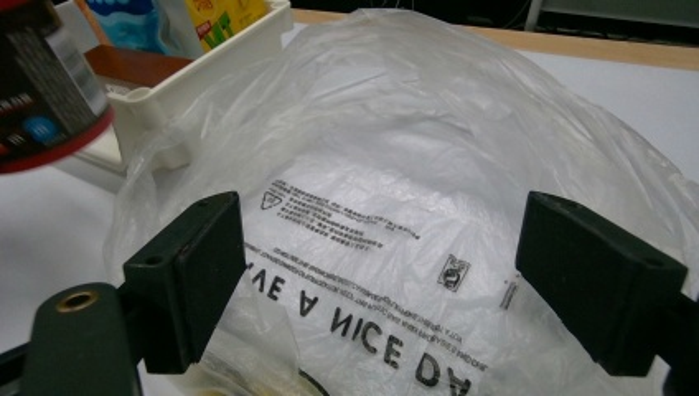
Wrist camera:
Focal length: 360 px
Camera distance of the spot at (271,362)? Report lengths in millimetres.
That's 180 mm.
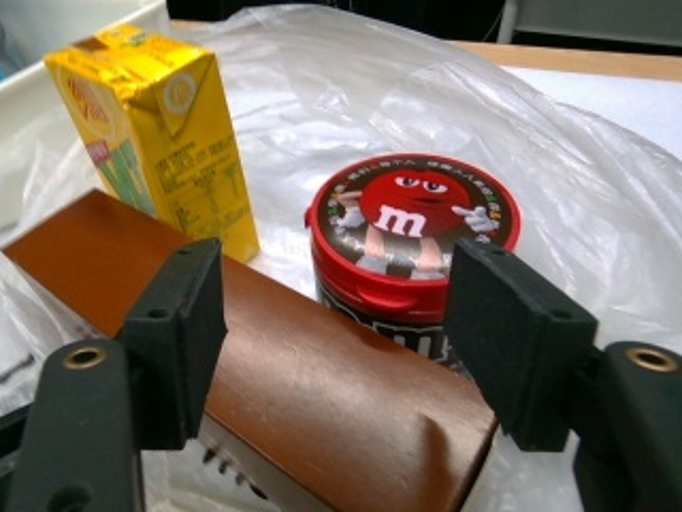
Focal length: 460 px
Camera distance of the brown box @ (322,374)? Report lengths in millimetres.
That's 129 mm.
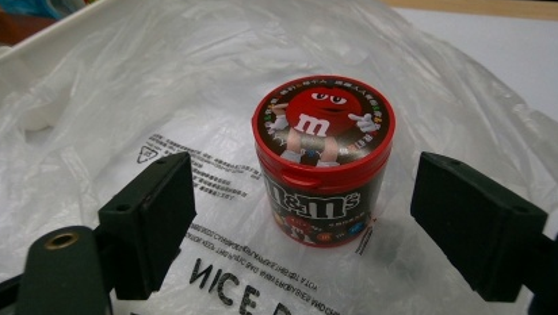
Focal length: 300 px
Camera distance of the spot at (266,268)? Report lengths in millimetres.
That's 164 mm.
